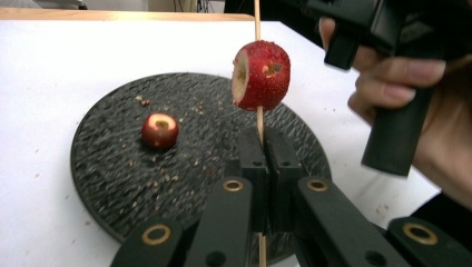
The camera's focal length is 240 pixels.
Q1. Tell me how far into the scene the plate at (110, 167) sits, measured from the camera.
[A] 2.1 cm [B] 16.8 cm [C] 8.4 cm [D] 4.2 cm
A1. [B]

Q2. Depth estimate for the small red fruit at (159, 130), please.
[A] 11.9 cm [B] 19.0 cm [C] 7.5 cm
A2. [B]

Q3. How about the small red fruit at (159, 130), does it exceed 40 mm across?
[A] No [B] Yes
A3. [A]

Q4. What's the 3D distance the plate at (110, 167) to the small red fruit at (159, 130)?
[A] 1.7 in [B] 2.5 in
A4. [A]

